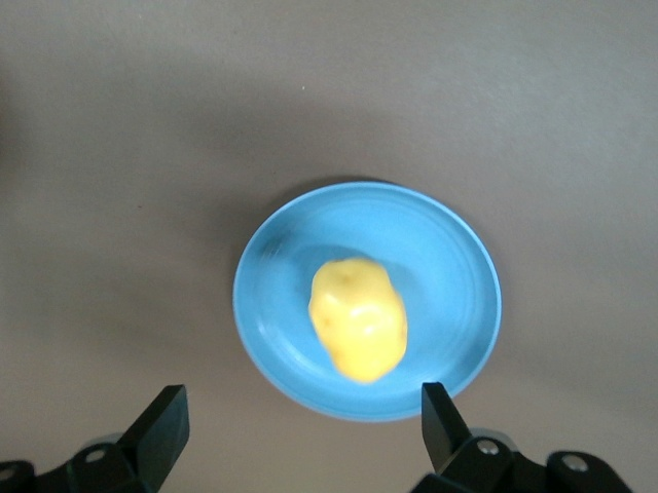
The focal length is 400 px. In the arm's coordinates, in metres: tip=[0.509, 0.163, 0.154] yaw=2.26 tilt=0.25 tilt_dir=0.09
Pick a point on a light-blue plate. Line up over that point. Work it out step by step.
Light-blue plate: at (437, 262)
Where the gripper would land: (334, 295)
Error right in the image ≈ 0.070 m
Error up in the image ≈ 0.006 m
Image right, in the arm's axes = (cos(yaw), sin(yaw)) = (cos(2.26), sin(2.26)) = (-0.636, 0.772)
Image up, in the arm's axes = (-sin(yaw), cos(yaw)) = (-0.772, -0.636)
Move = error right · image right + error up · image up = 0.070 · (-0.636, 0.772) + 0.006 · (-0.772, -0.636) = (-0.049, 0.050) m
Target = tip + move = (0.509, 0.163) + (-0.049, 0.050) = (0.460, 0.213) m
Distance to move = √((-0.049)² + 0.050²) = 0.070 m
Already lined up (within 0.02 m)? 0.070 ≥ 0.02, so no
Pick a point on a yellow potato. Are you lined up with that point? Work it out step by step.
Yellow potato: at (357, 313)
Where the gripper would land: (334, 295)
Error right in the image ≈ 0.015 m
Error up in the image ≈ -0.011 m
Image right, in the arm's axes = (cos(yaw), sin(yaw)) = (cos(2.26), sin(2.26)) = (-0.636, 0.772)
Image up, in the arm's axes = (-sin(yaw), cos(yaw)) = (-0.772, -0.636)
Move = error right · image right + error up · image up = 0.015 · (-0.636, 0.772) + (-0.011) · (-0.772, -0.636) = (-0.001, 0.019) m
Target = tip + move = (0.509, 0.163) + (-0.001, 0.019) = (0.508, 0.182) m
Distance to move = √((-0.001)² + 0.019²) = 0.019 m
Lined up (within 0.02 m)? 0.019 < 0.02, so yes
